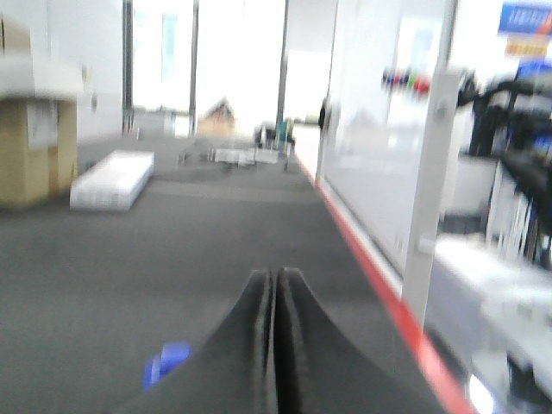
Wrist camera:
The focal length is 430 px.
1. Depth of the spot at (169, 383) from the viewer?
2.8 inches
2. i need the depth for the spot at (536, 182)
46.5 inches
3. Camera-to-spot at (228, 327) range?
3.6 inches
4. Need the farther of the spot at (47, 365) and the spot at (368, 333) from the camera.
the spot at (368, 333)
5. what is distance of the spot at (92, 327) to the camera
20.8 inches
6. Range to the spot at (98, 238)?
33.3 inches
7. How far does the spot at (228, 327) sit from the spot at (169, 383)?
0.9 inches
